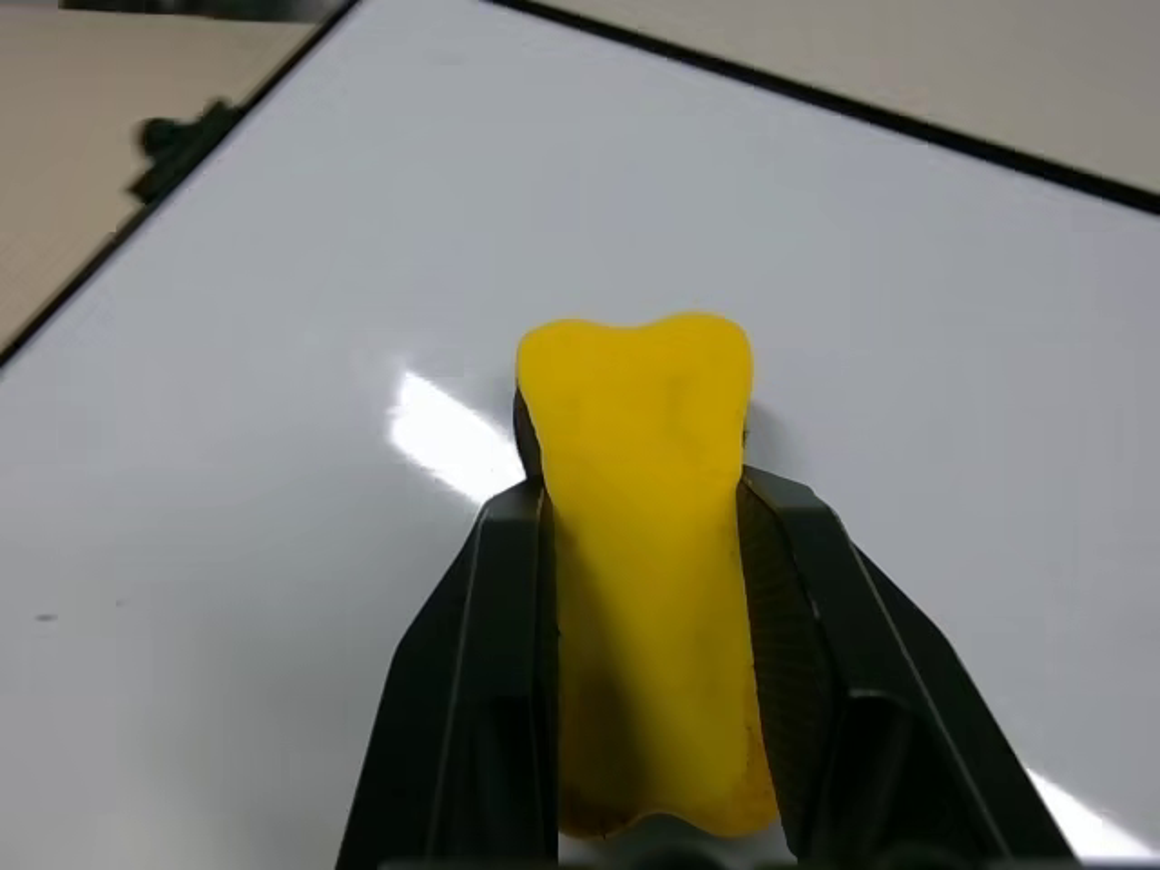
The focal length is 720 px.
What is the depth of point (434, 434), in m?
0.133
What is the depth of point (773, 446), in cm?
12.2
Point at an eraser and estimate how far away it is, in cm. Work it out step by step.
Pixel: (637, 397)
Edges: (632, 326), (658, 813)
Size in the image = √((658 - 632)² + (813 - 326)²) = 488 px
Actual size ≈ 6.3 cm
Depth = focal length × actual size / size in the image = 720 × 6.3 / 488 = 9.3 cm
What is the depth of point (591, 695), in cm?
8.6
